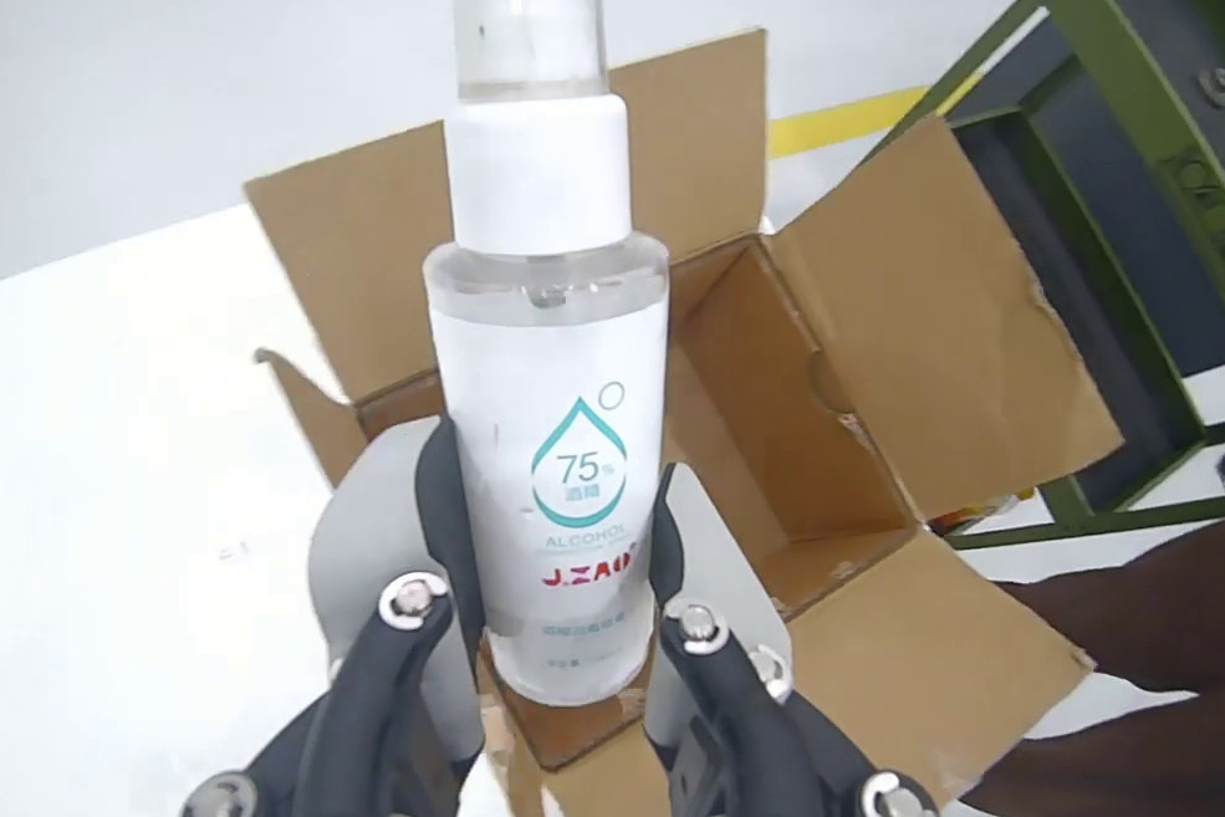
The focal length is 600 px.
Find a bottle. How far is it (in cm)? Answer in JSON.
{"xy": [550, 295], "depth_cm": 8.7}
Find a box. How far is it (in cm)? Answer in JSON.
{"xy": [876, 367], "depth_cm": 39.2}
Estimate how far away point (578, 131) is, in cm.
8.2
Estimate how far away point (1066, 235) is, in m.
0.98
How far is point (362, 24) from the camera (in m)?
1.24
